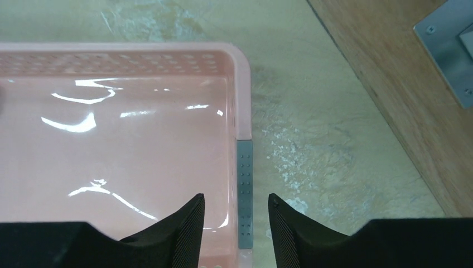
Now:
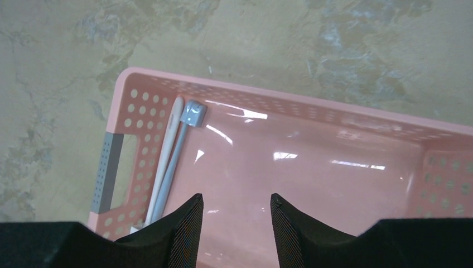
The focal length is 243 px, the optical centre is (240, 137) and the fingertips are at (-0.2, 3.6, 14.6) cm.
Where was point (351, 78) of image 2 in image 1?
[150, 24]
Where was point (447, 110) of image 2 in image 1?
[239, 40]
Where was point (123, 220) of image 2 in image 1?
out of view
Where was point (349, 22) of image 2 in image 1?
out of view
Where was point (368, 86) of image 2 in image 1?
[169, 29]
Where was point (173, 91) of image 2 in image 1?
out of view
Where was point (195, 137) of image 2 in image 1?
out of view
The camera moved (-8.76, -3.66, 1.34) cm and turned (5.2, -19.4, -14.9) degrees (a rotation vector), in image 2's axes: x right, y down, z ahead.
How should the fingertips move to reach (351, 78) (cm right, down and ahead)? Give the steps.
In image 1: (150, 24)
Lens distortion: small
Without the rotation = (150, 24) rotated by (-5.2, 19.4, 14.9) degrees = (263, 47)
Disparity in x = 263 − 351 = -88 px
Pixels from centre = 263 − 240 = 23 px
Depth = (focal length × move right − pixels from centre × move ahead) / disparity = (243 × (-8.76) − 23 × 1.34) / (-88) = (-2128.68 − 30.82) / (-88) = -2159.5 / (-88) = 24.5 cm
Right of the camera = (x − centre x) × depth / focal length = (351 − 240) × 24.5 / 243 = 11.2 cm
Down from the camera = (y − centre y) × depth / focal length = (78 − 137) × 24.5 / 243 = -5.9 cm
From the fingertips = (right, down, depth) − fingertips = (11.2, -5.9, 24.5) − (-0.2, 3.6, 14.6) = (11.4, -9.5, 9.9) cm
Between the fingers? no
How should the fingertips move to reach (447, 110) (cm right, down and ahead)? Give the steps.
In image 1: (239, 40)
Lens distortion: small
Without the rotation = (239, 40) rotated by (-5.2, 19.4, 14.9) degrees = (346, 73)
Disparity in x = 346 − 447 = -101 px
Pixels from centre = 346 − 240 = 106 px
Depth = (focal length × move right − pixels from centre × move ahead) / disparity = (243 × (-8.76) − 106 × 1.34) / (-101) = (-2128.68 − 142.04) / (-101) = -2270.72 / (-101) = 22.5 cm
Right of the camera ≈ 19.5 cm
Down from the camera ≈ -2.5 cm
From the fingertips = (right, down, depth) − fingertips = (19.5, -2.5, 22.5) − (-0.2, 3.6, 14.6) = (19.7, -6.1, 7.9) cm
Between the fingers? no
